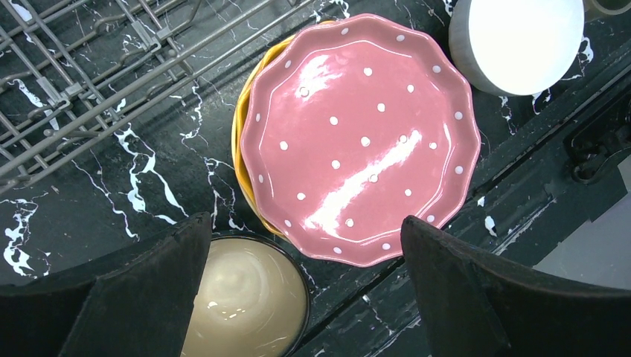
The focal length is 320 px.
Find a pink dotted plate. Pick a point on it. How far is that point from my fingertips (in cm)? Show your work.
Where the fingertips would meet: pixel (304, 219), depth ≈ 14.9 cm
Pink dotted plate: pixel (360, 141), depth ≈ 26.7 cm
Forward = object depth − fingertip depth = 26.7 − 14.9 = 11.8 cm
Right of the fingertips ≈ 4.4 cm
Down from the fingertips ≈ -5.1 cm
Total distance = √(forward² + right² + down²) = √(11.8² + 4.4² + (-5.1)²) = 13.6 cm
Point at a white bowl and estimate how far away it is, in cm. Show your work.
Pixel: (516, 37)
Opposite edges: (449, 47), (578, 47)
Size in pixels = 578 − 449 = 129 px
Physical size ≈ 11.6 cm
Distance from the camera = focal length × physical size / size in pixels = 320 × 11.6 / 129 = 28.8 cm
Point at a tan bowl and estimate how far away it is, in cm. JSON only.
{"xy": [251, 310], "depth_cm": 29.2}
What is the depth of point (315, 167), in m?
0.263
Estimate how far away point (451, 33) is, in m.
0.280
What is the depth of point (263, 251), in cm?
26.3
